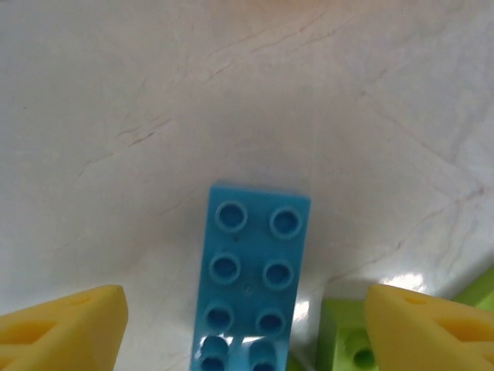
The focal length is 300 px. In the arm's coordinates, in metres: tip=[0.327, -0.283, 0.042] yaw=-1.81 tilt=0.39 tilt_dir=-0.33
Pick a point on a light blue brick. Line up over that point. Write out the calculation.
Light blue brick: at (251, 287)
Going straight down, the gripper lands at: (244, 298)
Offset right in the picture ≈ 0.002 m
Offset up in the picture ≈ 0.004 m
Picture right, in the arm's axes = (cos(yaw), sin(yaw)) = (cos(-1.81), sin(-1.81)) = (-0.237, -0.972)
Picture up, in the arm's axes = (-sin(yaw), cos(yaw)) = (0.972, -0.237)
Move = offset right × picture right + offset up × picture up = 0.002 × (-0.237, -0.972) + 0.004 × (0.972, -0.237) = (0.003, -0.003) m
Target = tip + move = (0.327, -0.283) + (0.003, -0.003) = (0.330, -0.286) m
Length of the move = √(0.003² + (-0.003)²) = 0.004 m
Already lined up (within 0.02 m)? 0.004 < 0.02, so yes
